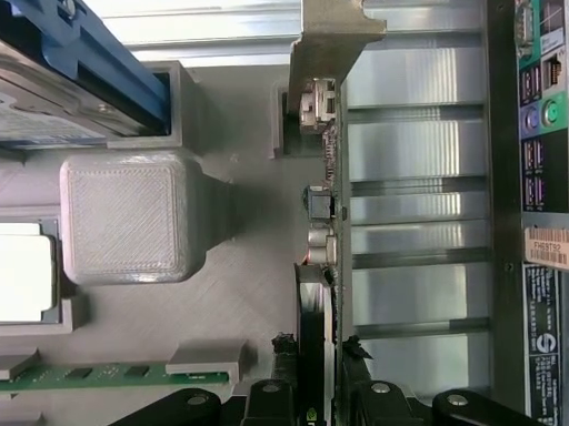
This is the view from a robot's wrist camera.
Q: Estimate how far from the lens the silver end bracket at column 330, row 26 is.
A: About 10.4 cm.
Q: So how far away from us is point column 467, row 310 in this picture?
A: About 24.0 cm.
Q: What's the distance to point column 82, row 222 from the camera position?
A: About 9.3 cm.
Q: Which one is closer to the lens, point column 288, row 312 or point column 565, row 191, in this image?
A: Point column 565, row 191.
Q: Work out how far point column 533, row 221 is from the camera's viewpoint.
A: About 21.1 cm.
